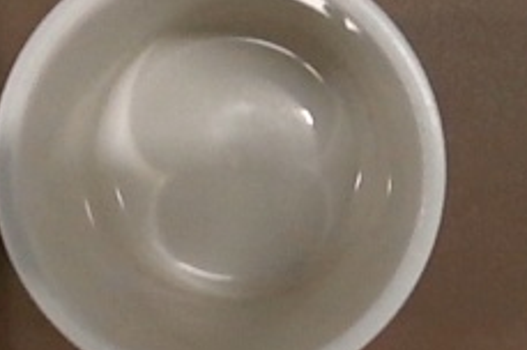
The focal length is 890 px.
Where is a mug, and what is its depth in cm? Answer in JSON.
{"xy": [217, 150], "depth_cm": 26.9}
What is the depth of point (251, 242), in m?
0.273
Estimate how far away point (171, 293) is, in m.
0.265
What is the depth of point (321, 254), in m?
0.271
